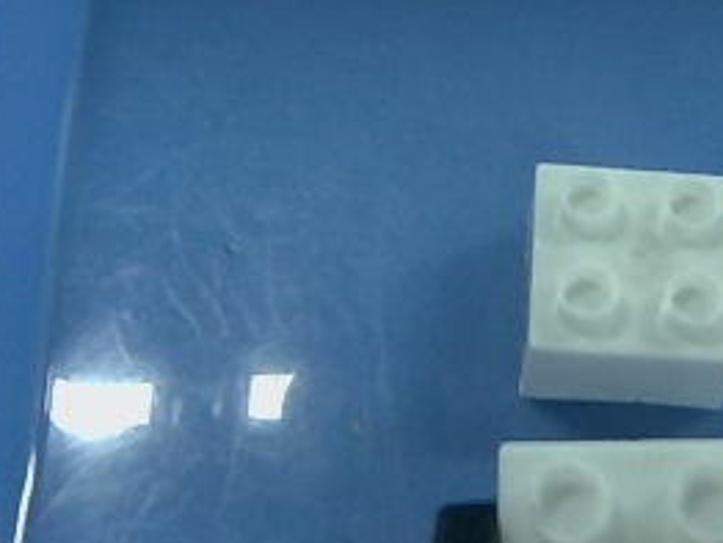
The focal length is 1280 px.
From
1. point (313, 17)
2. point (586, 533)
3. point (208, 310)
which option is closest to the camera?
point (586, 533)

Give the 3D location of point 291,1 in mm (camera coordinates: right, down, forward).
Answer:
(-13, -51, 242)

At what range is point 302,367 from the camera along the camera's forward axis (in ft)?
0.69

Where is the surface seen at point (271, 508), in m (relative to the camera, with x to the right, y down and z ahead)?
(-0.013, 0.035, 0.199)

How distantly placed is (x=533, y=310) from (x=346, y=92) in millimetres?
64

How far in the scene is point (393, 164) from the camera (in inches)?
8.88

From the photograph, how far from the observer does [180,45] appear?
23.8cm

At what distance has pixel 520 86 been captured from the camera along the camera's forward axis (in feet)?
0.76

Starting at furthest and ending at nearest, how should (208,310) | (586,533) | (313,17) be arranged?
1. (313,17)
2. (208,310)
3. (586,533)

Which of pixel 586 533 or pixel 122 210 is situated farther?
pixel 122 210

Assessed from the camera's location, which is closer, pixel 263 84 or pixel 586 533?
pixel 586 533

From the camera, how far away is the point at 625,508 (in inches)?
5.79

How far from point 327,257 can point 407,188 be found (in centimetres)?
1.9

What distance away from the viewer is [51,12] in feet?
0.77

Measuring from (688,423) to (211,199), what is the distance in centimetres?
8.8

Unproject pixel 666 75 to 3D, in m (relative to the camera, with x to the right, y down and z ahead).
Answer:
(0.057, -0.036, 0.233)

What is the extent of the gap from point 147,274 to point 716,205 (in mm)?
92

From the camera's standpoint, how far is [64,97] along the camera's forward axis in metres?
0.23

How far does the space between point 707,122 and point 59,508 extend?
0.12m

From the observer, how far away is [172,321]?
213 millimetres

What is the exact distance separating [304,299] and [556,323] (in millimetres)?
45

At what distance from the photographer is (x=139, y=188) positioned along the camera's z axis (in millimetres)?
224
